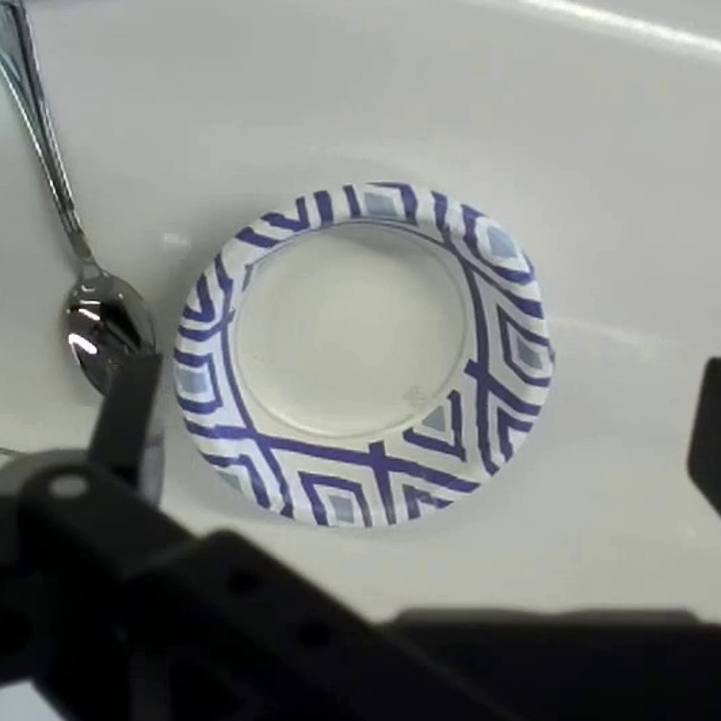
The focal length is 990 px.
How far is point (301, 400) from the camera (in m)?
0.436
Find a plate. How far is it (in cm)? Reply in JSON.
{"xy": [361, 357], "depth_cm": 42.8}
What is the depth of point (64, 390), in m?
0.430
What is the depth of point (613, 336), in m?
0.428
